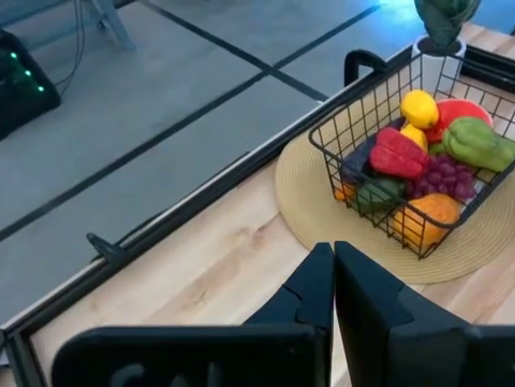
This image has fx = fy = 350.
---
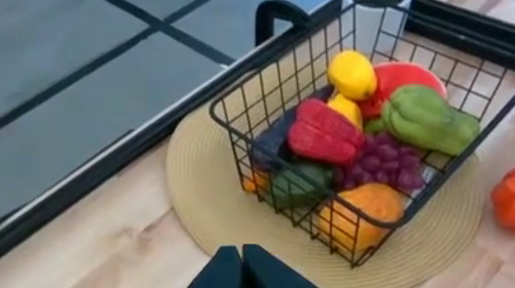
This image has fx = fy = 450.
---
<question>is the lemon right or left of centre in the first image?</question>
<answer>right</answer>
